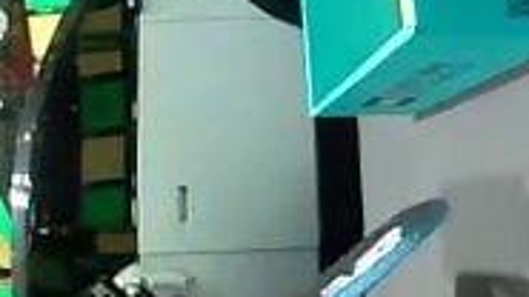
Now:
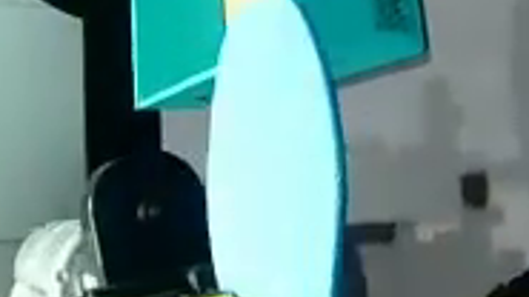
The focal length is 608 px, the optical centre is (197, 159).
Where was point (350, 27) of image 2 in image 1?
[479, 13]
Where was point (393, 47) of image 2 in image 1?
out of view
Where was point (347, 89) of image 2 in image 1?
[507, 87]
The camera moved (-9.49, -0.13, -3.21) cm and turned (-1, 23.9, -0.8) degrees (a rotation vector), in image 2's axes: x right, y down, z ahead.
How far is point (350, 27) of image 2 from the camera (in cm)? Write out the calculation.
In image 1: (479, 13)
Lens distortion: too large to triangulate
Estimated depth ≈ 45.9 cm
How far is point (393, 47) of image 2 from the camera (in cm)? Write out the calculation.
In image 1: out of view, so can't triangulate
Estimated depth ≈ 48.6 cm
